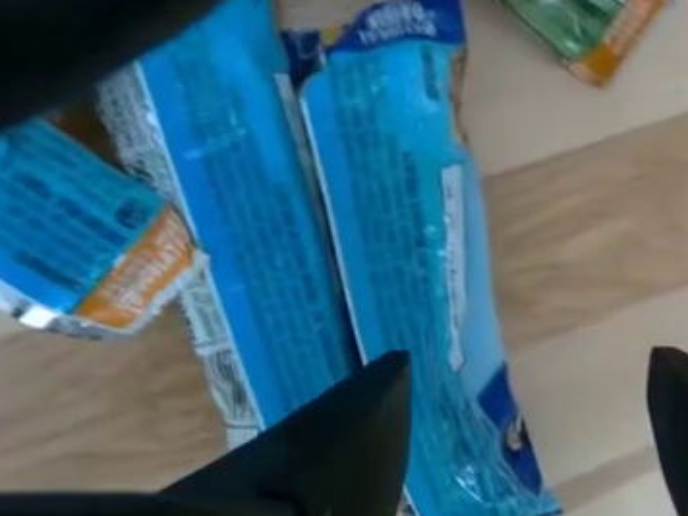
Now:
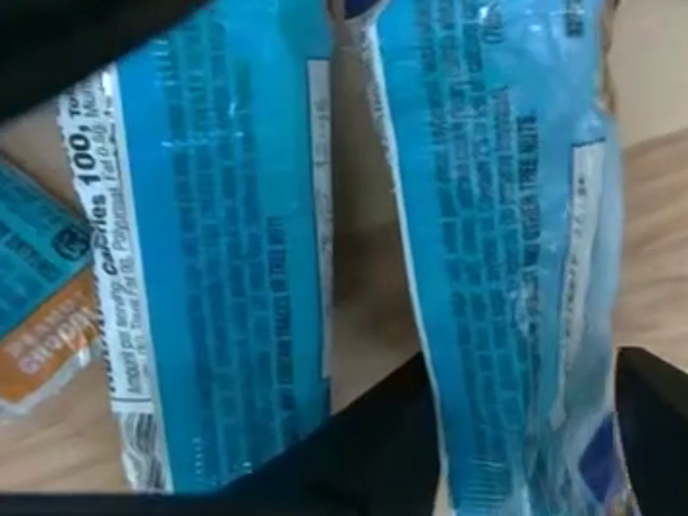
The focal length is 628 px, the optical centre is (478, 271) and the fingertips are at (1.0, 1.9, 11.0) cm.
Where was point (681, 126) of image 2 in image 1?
[546, 154]
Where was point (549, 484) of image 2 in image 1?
[453, 408]
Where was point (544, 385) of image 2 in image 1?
[440, 333]
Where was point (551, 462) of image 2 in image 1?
[453, 392]
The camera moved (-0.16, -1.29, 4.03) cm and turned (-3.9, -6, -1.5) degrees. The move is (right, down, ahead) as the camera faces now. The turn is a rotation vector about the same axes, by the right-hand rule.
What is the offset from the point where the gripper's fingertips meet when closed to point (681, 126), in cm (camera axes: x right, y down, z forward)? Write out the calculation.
In image 1: (546, 154)
Lens distortion: small
Corrected for the turn = (546, 154) rotated by (3.9, 6, 1.5) degrees = (619, 109)
Shift in x = 619 - 681 = -62 px
Pixels from centre = 619 - 478 = 141 px
Depth = (focal length × move right - pixels from centre × move ahead) / shift = (628 × (-0.16) - 141 × 4.03) / (-62) = (-100.48 - 568.23) / (-62) = -668.71 / (-62) = 10.8 cm
Right of the camera = (x - centre x) × depth / focal length = (681 - 478) × 10.8 / 628 = 3.5 cm
Down from the camera = (y - centre y) × depth / focal length = (126 - 271) × 10.8 / 628 = -2.5 cm
From the fingertips = (right, down, depth) - fingertips = (3.5, -2.5, 10.8) - (1.0, 1.9, 11.0) = (2.5, -4.4, -0.2) cm
Between the fingers? no
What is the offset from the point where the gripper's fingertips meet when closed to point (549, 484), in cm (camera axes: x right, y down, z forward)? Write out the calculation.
In image 1: (453, 408)
Lens distortion: small
Corrected for the turn = (453, 408) rotated by (3.9, 6, 1.5) degrees = (516, 364)
Shift in y = 364 - 484 = -120 px
Pixels from centre = 364 - 271 = 93 px
Depth = (focal length × move down - pixels from centre × move ahead) / shift = (628 × (-1.29) - 93 × 4.03) / (-120) = (-810.12 - 374.79) / (-120) = -1184.91 / (-120) = 9.9 cm
Right of the camera = (x - centre x) × depth / focal length = (549 - 478) × 9.9 / 628 = 1.1 cm
Down from the camera = (y - centre y) × depth / focal length = (484 - 271) × 9.9 / 628 = 3.4 cm
From the fingertips = (right, down, depth) - fingertips = (1.1, 3.4, 9.9) - (1.0, 1.9, 11.0) = (0.1, 1.5, -1.1) cm
Between the fingers? yes
